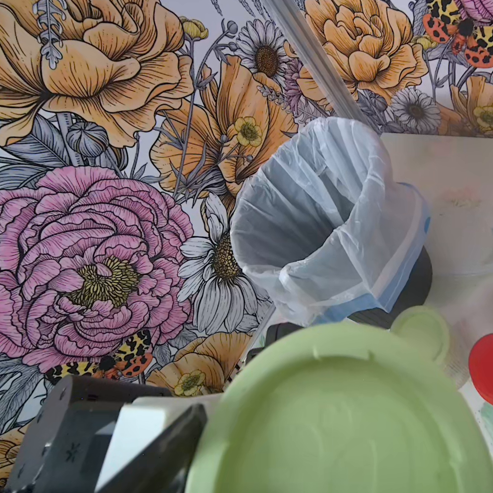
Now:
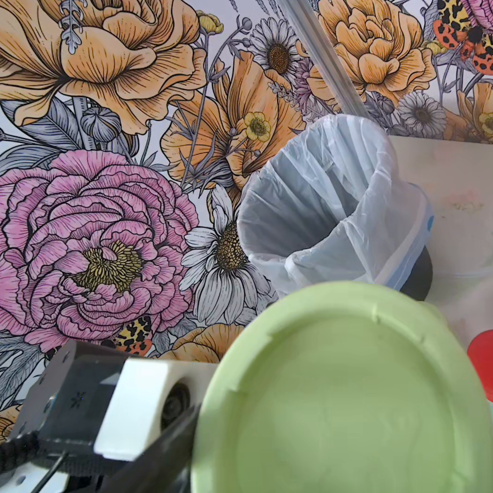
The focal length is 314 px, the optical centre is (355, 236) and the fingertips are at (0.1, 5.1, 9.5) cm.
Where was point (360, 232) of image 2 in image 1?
[355, 241]
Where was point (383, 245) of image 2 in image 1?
[378, 252]
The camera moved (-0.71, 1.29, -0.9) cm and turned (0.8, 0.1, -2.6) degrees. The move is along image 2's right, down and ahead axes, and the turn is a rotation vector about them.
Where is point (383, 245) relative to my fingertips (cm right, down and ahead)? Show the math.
Same point in image 1: (378, 252)
Lens distortion: small
Corrected for the turn = (378, 252) rotated by (-0.8, -0.1, 2.6) degrees = (377, 257)
Shift in y = 257 - 245 = 12 px
Pixels from centre = 257 - 236 = 21 px
Depth = (focal length × move down - pixels from centre × move ahead) / shift = (314 × 1.29 - 21 × (-0.9)) / 12 = (405.06 - (-18.9)) / 12 = 423.96 / 12 = 35.3 cm
Right of the camera = (x - centre x) × depth / focal length = (383 - 355) × 35.3 / 314 = 3.1 cm
Down from the camera = (y - centre y) × depth / focal length = (245 - 236) × 35.3 / 314 = 1.0 cm
Offset = (right, down, depth) - fingertips = (3.1, 1.0, 35.3) - (0.1, 5.1, 9.5) = (3.0, -4.1, 25.8) cm
Between the fingers? no
